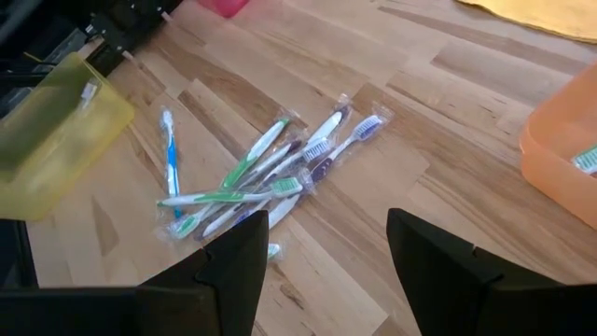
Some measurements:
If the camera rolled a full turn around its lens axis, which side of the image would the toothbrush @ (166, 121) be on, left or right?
Left
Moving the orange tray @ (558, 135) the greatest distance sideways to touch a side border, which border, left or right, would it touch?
Left
